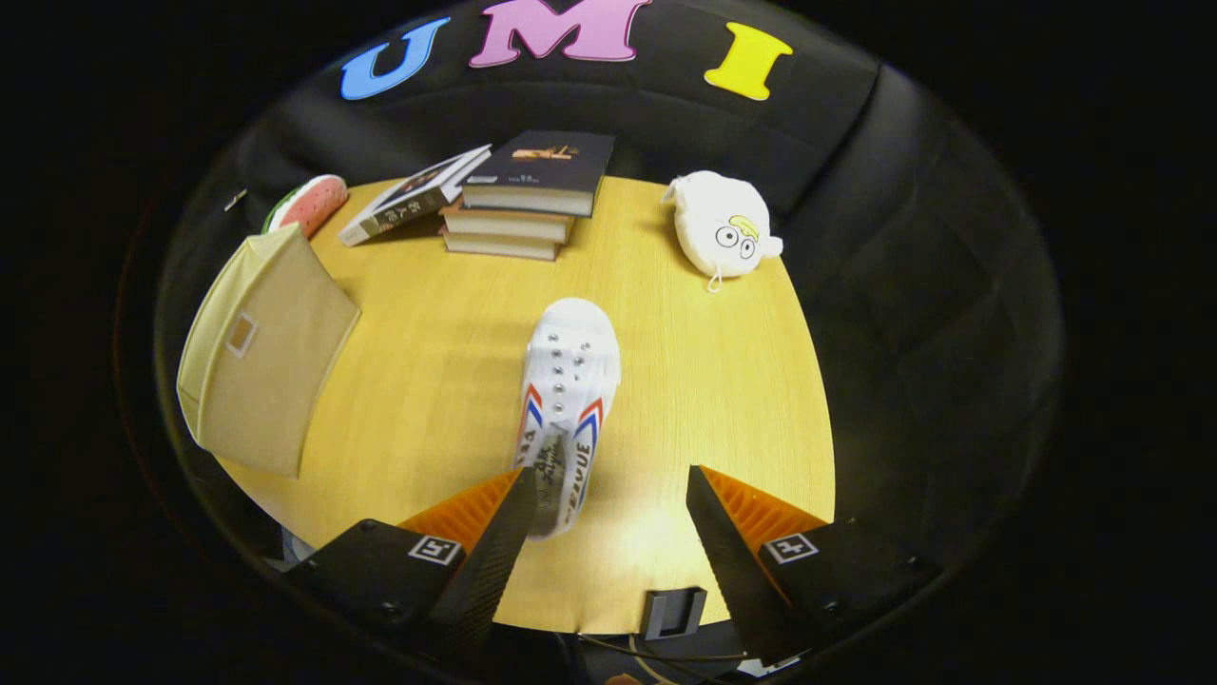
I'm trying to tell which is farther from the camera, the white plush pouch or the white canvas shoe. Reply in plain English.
In this photo, of the white plush pouch and the white canvas shoe, the more distant one is the white plush pouch.
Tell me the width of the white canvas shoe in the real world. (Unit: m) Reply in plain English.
The span of the white canvas shoe from edge to edge is 0.066 m.
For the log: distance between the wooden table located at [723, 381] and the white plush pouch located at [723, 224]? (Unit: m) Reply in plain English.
The wooden table and the white plush pouch sit about 0.224 m from each other.
